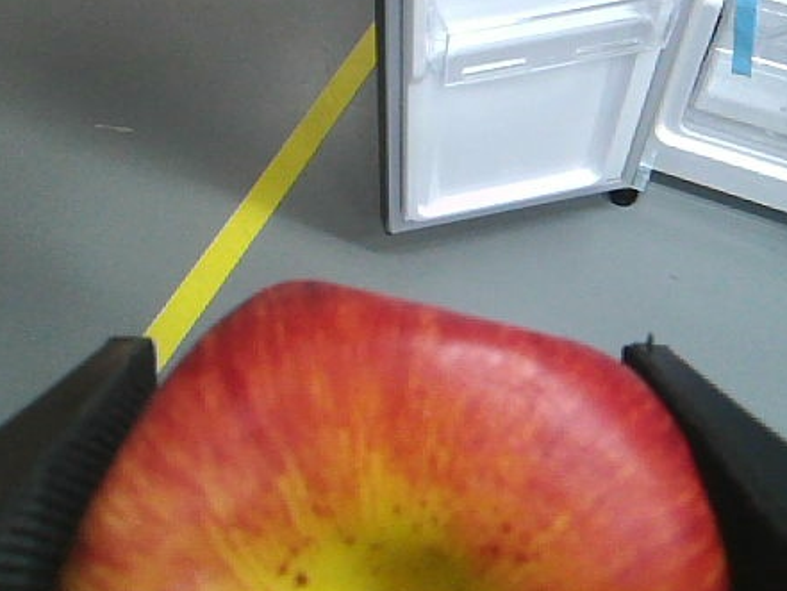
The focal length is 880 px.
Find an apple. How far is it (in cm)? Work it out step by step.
Pixel: (361, 466)
Edge pixels: (115, 461), (691, 461)
Apparent span = 691 − 115 = 576 px
Physical span ≈ 5.8 cm
Distance = focal length × physical span ÷ apparent span = 880 × 5.8 ÷ 576 = 8.9 cm
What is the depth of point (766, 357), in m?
1.23
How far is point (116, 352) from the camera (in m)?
0.11
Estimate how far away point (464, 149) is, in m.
1.19
